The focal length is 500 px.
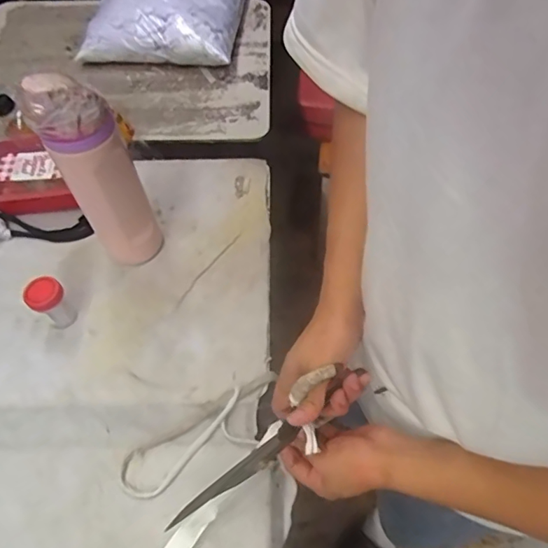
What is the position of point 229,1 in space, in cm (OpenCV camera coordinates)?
(-8.0, -50.7, 95.8)

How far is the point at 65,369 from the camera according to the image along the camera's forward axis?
0.627 metres

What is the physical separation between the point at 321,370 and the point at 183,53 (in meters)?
0.687

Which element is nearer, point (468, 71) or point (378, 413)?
point (468, 71)

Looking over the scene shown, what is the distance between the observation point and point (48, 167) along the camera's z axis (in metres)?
0.735

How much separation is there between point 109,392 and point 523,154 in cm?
52.9

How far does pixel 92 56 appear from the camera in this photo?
93.7 cm

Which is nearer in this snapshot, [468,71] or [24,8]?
[468,71]

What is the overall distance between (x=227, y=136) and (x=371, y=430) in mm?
556

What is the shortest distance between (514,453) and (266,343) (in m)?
0.351

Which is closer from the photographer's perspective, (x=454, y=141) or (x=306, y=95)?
(x=454, y=141)

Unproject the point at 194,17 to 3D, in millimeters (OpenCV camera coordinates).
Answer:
(-137, -450, 906)

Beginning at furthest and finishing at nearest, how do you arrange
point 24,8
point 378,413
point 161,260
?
point 24,8 > point 161,260 > point 378,413

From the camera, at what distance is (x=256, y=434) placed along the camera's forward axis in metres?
0.585

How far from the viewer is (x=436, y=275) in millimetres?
322

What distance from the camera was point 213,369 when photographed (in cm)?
62.0

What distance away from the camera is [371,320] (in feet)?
1.410

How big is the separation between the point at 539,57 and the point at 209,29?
79.8 cm

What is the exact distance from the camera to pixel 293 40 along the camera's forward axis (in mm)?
421

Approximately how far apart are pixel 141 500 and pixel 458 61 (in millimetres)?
512

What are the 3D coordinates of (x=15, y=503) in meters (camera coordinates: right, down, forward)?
(-0.283, 0.252, 0.551)

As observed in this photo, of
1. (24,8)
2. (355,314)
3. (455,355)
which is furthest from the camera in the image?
(24,8)

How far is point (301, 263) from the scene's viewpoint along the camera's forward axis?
5.792 ft
